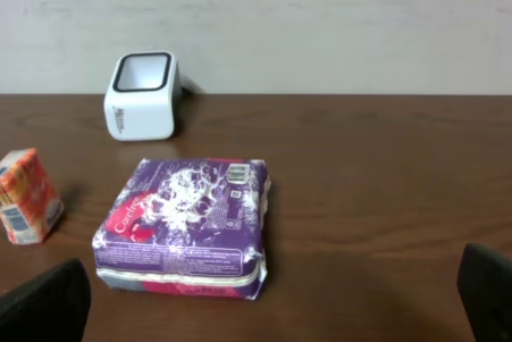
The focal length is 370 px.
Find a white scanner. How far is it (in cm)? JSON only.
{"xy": [143, 91], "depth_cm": 46.5}
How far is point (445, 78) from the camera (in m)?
0.569
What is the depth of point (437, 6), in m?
0.513
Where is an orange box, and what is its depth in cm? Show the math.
Pixel: (16, 186)
Edge pixels: (3, 159), (45, 236)
Size in pixels = sqrt((45 - 3)^2 + (236 - 159)^2) = 88 px
Physical size: about 7.8 cm
Distance = focal length * physical size / size in pixels = 370 * 7.8 / 88 = 32.8 cm
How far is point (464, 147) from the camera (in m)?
0.449
